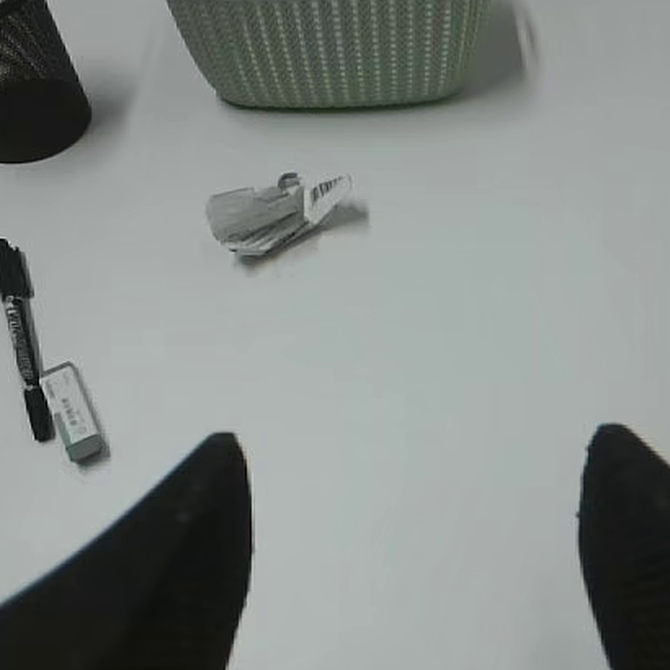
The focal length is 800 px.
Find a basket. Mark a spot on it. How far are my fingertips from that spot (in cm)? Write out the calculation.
Where the fingertips would meet: at (419, 496), depth: about 12.1 cm
Basket: at (281, 36), depth: about 44.6 cm
Ahead = object depth - fingertip depth = 44.6 - 12.1 = 32.5 cm
Right of the fingertips: about -7.9 cm
Down from the fingertips: about -18.7 cm
Distance = sqrt(ahead^2 + right^2 + down^2) = sqrt(32.5^2 + (-7.9)^2 + (-18.7)^2) = 38.3 cm
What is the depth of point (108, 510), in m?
0.347
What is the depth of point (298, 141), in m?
0.487
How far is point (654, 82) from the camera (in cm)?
51.6
